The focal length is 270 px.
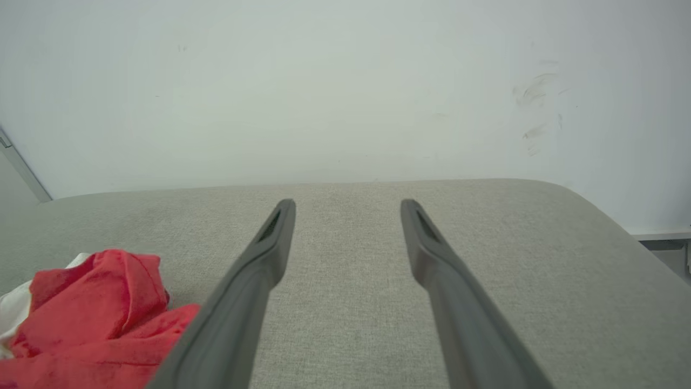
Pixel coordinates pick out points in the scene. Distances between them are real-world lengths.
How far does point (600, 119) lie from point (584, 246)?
0.431 m

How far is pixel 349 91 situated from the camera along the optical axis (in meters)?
0.567

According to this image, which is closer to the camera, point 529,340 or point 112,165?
point 529,340

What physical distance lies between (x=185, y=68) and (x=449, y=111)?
0.586 m

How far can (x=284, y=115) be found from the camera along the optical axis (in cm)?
60.4

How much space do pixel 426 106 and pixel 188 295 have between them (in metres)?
0.542

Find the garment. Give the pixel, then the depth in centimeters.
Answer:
[92,302], 18.8 centimeters

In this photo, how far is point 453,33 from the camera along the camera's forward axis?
500 mm

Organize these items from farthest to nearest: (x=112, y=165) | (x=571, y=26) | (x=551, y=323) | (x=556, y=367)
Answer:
(x=112, y=165) > (x=571, y=26) > (x=551, y=323) > (x=556, y=367)

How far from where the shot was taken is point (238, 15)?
512mm

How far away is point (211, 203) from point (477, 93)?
1.853ft

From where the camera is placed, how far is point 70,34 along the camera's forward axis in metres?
0.549

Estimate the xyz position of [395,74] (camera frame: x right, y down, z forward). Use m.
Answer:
(0.108, -0.241, 0.545)

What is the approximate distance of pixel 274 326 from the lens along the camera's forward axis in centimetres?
23.8

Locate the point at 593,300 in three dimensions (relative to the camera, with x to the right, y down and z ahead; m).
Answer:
(0.238, 0.105, 0.238)

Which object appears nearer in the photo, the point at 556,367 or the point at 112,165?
the point at 556,367

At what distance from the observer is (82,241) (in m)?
0.376

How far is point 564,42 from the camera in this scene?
48.9 centimetres
